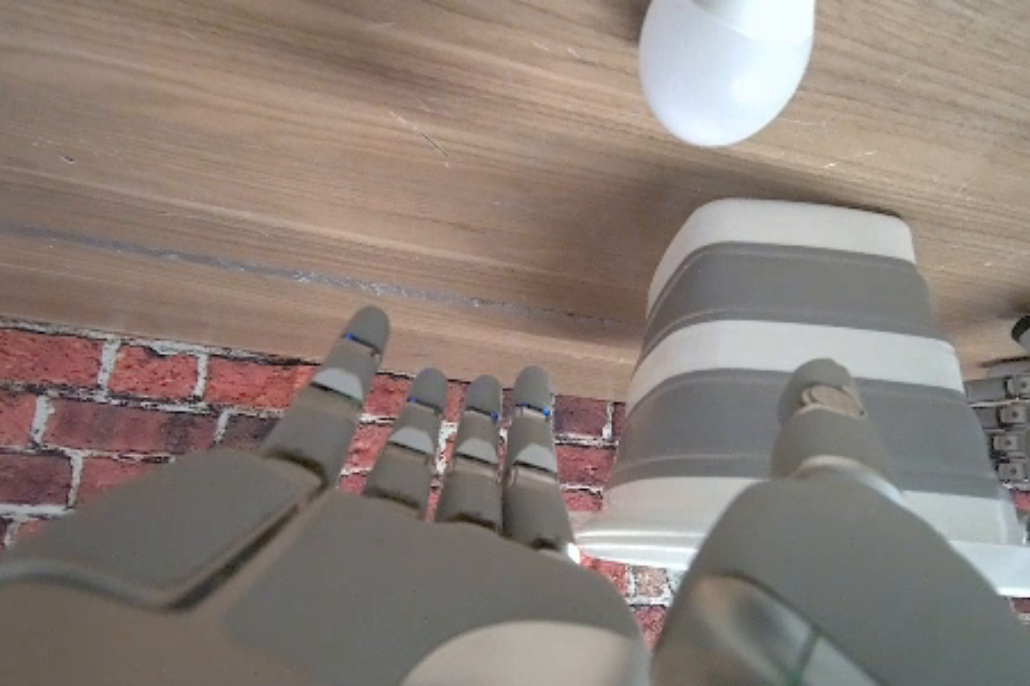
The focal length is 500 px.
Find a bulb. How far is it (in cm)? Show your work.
Position in the image: (726, 55)
Edges: (640, 61), (808, 61)
Size in the image = 808 - 640 = 168 px
Real size ≈ 5.6 cm
Distance = focal length × real size / size in the image = 500 × 5.6 / 168 = 16.7 cm
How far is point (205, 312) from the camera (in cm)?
54.9
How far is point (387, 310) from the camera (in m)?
0.51
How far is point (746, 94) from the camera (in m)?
0.17
